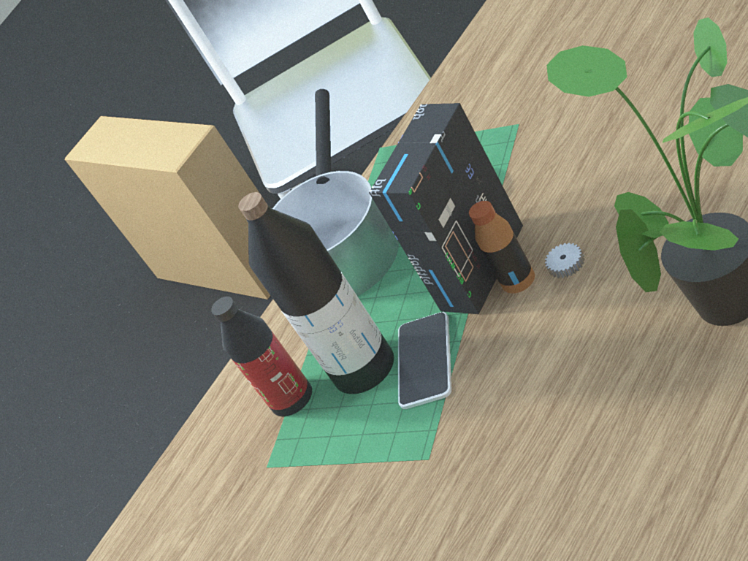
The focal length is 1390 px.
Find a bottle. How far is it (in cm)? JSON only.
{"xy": [315, 297], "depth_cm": 167.2}
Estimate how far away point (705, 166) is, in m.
1.795
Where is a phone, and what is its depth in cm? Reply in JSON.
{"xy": [424, 361], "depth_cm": 176.2}
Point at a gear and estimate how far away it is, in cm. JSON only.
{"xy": [565, 260], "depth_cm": 176.9}
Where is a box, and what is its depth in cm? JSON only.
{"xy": [441, 204], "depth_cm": 170.5}
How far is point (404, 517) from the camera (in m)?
1.614
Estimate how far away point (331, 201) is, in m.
2.010
